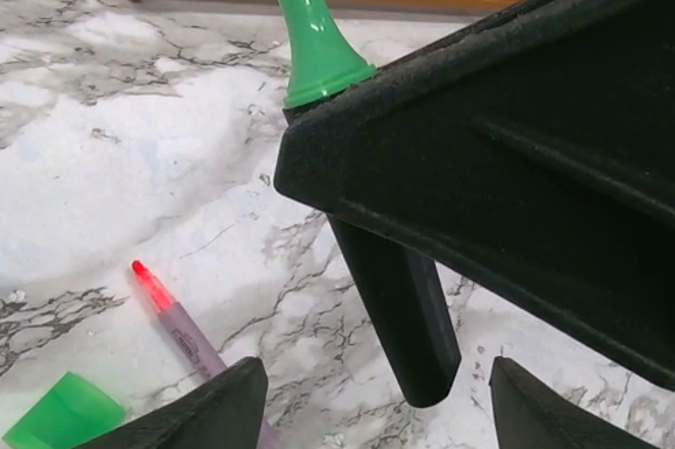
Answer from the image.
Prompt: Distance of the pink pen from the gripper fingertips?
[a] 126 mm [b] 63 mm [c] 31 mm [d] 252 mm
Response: [a] 126 mm

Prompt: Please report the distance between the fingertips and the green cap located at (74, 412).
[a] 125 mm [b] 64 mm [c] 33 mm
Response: [a] 125 mm

